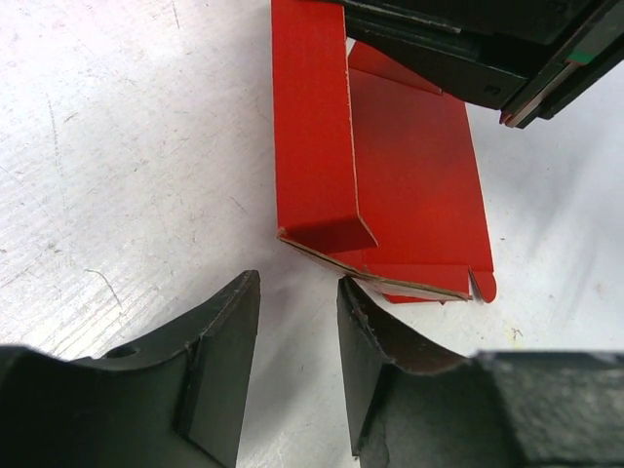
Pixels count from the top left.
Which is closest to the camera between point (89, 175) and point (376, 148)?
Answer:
point (89, 175)
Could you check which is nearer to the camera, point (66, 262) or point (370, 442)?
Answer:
point (370, 442)
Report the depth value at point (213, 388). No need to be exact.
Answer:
approx. 9cm
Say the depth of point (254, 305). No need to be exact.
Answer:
approx. 14cm
